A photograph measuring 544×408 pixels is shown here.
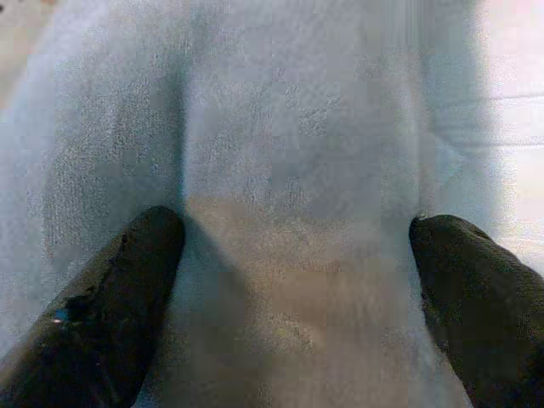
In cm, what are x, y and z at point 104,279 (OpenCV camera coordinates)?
(-3.2, 1.5, 6.5)

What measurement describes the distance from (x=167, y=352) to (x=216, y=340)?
0.48 inches

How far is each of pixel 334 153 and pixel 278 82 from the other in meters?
0.023

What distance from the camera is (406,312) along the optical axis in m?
0.090

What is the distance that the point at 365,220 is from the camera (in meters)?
0.093

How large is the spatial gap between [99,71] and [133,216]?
43 millimetres

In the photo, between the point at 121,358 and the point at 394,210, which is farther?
the point at 394,210

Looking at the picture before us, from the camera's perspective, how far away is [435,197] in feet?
0.335

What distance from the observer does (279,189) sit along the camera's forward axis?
91mm

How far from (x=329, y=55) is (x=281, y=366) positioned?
80 mm

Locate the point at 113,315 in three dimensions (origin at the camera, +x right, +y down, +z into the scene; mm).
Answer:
(-30, 21, 64)

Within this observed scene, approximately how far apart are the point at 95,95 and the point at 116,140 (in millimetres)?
15

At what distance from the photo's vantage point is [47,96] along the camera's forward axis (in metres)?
0.100

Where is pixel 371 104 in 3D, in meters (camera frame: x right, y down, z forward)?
(0.026, -0.025, 0.090)

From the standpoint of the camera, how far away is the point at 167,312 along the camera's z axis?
3.45 inches

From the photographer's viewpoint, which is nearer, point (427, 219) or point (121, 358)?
point (121, 358)

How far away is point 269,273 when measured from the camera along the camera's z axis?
93 millimetres

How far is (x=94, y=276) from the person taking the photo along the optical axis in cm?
6.7

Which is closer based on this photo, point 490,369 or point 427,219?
point 490,369

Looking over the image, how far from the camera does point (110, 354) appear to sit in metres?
0.064

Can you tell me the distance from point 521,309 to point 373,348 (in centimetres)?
3.8
